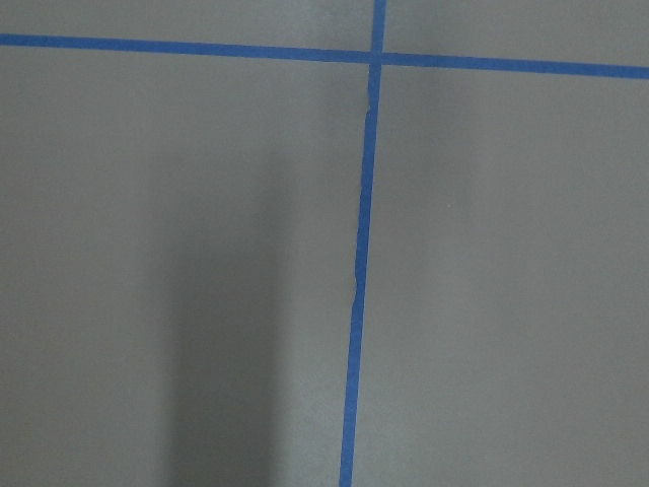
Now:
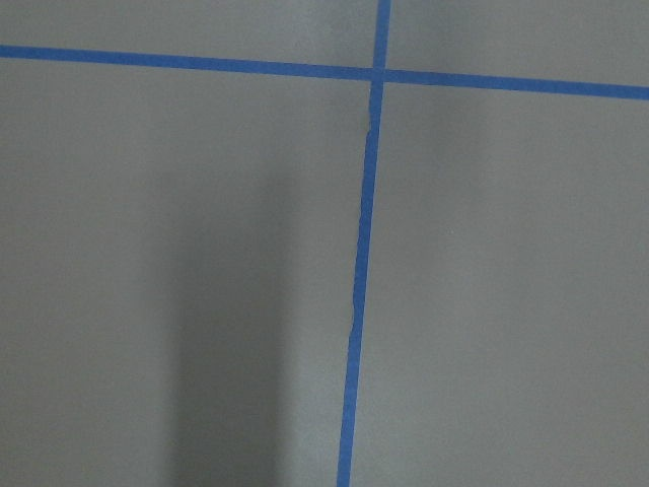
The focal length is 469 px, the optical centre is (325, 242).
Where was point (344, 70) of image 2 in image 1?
[343, 54]
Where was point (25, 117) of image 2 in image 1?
[37, 102]
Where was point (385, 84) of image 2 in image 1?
[383, 67]
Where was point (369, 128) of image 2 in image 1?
[368, 108]
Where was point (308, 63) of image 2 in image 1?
[309, 47]
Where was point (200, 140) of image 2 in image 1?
[205, 122]
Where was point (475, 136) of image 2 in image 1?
[469, 115]
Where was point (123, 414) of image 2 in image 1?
[132, 388]
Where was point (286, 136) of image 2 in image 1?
[288, 117]
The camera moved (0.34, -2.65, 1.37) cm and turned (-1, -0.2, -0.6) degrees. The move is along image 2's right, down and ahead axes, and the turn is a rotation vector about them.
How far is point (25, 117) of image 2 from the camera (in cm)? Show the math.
In image 1: (37, 102)
Lens distortion: small
Corrected for the turn = (37, 102) rotated by (1, 0.2, 0.6) degrees = (39, 90)
Disparity in y = 90 - 117 = -27 px
Pixels from centre = 90 - 242 = -152 px
Depth = (focal length × move down - pixels from centre × move ahead) / disparity = (469 × (-2.65) - (-152) × 1.37) / (-27) = (-1242.85 - (-208.24)) / (-27) = -1034.61 / (-27) = 38.3 cm
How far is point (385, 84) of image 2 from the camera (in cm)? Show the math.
In image 1: (383, 67)
Lens distortion: small
Corrected for the turn = (383, 67) rotated by (1, 0.2, 0.6) degrees = (387, 58)
Disparity in y = 58 - 84 = -26 px
Pixels from centre = 58 - 242 = -184 px
Depth = (focal length × move down - pixels from centre × move ahead) / disparity = (469 × (-2.65) - (-184) × 1.37) / (-26) = (-1242.85 - (-252.08)) / (-26) = -990.77 / (-26) = 38.1 cm
